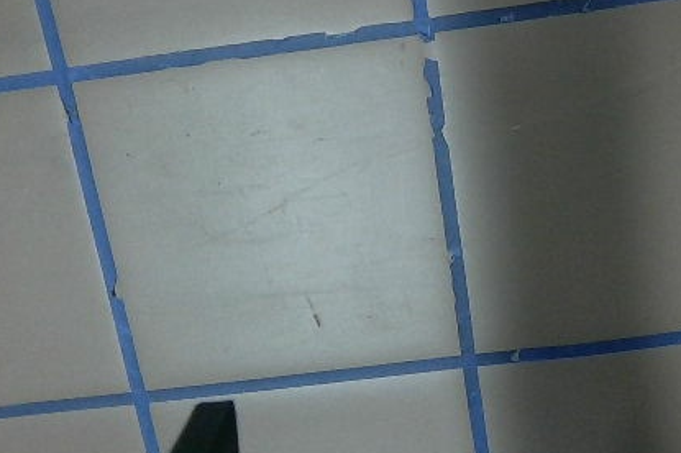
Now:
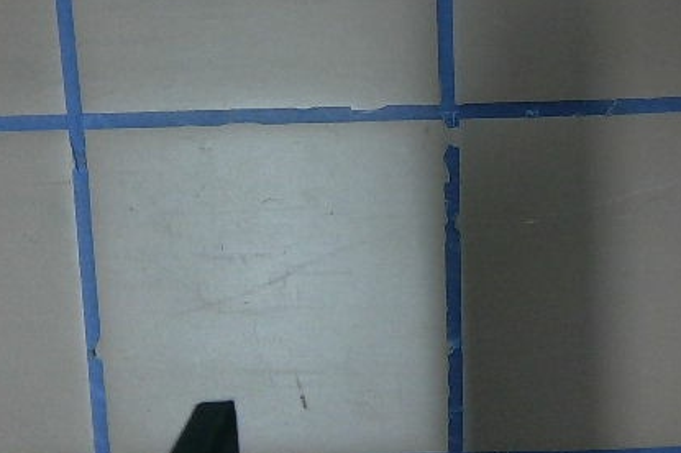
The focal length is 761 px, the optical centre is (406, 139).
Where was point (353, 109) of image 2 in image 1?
[328, 34]
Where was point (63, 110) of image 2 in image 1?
[48, 67]
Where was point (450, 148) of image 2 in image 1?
[428, 62]
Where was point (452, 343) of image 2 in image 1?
[452, 252]
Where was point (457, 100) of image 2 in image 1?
[429, 14]
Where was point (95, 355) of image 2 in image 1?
[116, 295]
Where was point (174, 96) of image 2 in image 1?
[152, 40]
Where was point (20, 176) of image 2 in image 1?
[18, 134]
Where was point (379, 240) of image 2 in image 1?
[370, 160]
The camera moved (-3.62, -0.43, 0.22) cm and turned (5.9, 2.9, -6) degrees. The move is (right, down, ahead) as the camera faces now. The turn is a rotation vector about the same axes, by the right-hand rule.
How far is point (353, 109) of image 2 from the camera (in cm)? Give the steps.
Match in image 1: (328, 34)
Lens distortion: small
Without the rotation = (328, 34) rotated by (-5.9, -2.9, 6) degrees = (297, 103)
Shift in x = 297 - 353 = -56 px
Pixels from centre = 297 - 406 = -109 px
Depth = (focal length · move right - pixels from centre · move ahead) / shift = (761 · (-3.62) - (-109) · 0.22) / (-56) = (-2754.82 - (-23.98)) / (-56) = -2730.84 / (-56) = 48.8 cm
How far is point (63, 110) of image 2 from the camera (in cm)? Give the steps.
Match in image 1: (48, 67)
Lens distortion: small
Without the rotation = (48, 67) rotated by (-5.9, -2.9, 6) degrees = (8, 105)
Shift in x = 8 - 63 = -55 px
Pixels from centre = 8 - 406 = -398 px
Depth = (focal length · move right - pixels from centre · move ahead) / shift = (761 · (-3.62) - (-398) · 0.22) / (-55) = (-2754.82 - (-87.56)) / (-55) = -2667.26 / (-55) = 48.5 cm
